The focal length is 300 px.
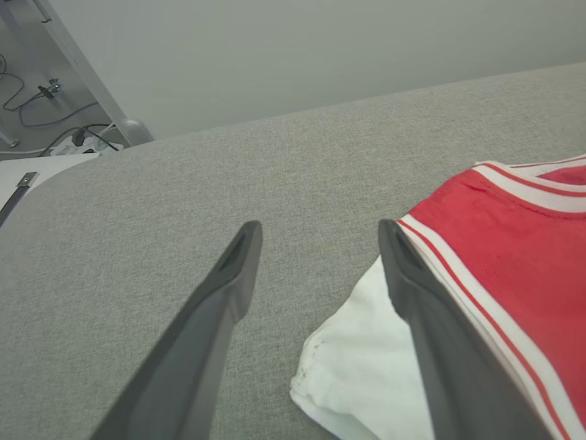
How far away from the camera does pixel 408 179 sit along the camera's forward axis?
9.18 inches

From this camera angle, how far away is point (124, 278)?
0.223 meters

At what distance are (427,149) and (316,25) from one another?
1.026 ft

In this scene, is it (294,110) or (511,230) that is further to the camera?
(294,110)

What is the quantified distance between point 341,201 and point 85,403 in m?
0.209

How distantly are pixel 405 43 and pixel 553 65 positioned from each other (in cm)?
30.8

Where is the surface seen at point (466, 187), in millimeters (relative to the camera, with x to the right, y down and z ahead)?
(125, -23, 208)

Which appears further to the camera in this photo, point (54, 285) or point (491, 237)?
point (54, 285)

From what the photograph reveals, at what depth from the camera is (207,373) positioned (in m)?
0.067

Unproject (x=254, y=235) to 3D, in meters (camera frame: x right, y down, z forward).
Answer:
(-0.012, 0.005, 0.098)

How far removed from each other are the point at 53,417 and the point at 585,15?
2.728 ft

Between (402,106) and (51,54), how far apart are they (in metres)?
1.809

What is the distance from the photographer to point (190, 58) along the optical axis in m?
0.471

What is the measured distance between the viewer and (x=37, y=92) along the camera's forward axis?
47.64 inches

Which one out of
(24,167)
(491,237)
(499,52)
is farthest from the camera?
(24,167)

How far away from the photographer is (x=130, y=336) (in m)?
0.197

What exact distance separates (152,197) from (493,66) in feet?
1.989

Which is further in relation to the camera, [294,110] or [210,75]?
[294,110]

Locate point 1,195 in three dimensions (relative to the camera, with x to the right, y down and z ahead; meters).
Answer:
(-0.582, -0.048, 0.598)

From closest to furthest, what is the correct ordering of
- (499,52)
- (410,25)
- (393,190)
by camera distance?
1. (393,190)
2. (410,25)
3. (499,52)

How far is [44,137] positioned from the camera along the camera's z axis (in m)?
1.011

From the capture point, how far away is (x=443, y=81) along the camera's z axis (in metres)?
0.527

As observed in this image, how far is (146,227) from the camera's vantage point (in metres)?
0.247
